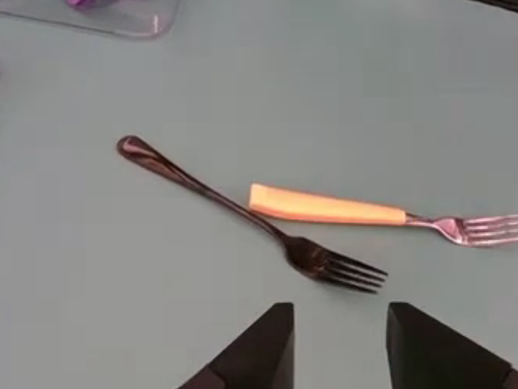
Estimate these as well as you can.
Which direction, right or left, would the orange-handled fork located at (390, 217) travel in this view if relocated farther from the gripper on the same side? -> Right.
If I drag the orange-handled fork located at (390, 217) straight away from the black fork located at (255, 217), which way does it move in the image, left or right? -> Right.
